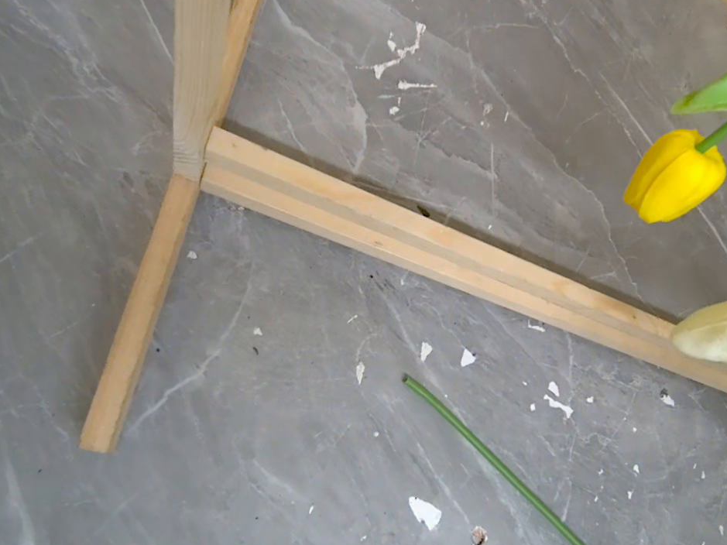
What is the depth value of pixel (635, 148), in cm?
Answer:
42.1 cm from the camera.
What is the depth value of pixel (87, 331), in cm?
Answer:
24.7 cm from the camera.
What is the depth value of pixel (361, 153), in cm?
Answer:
32.7 cm from the camera.
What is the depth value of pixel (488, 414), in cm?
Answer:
30.9 cm from the camera.
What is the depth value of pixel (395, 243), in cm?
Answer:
28.3 cm from the camera.
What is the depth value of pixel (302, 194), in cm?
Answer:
26.2 cm from the camera.
